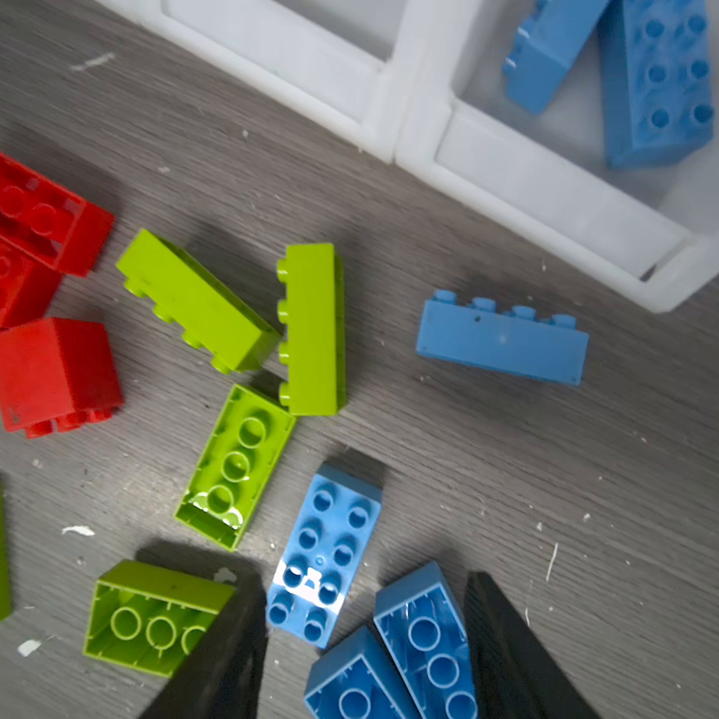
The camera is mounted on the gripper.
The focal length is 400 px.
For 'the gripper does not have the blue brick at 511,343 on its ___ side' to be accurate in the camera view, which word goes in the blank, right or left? Left.
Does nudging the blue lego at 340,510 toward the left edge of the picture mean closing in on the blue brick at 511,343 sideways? No.
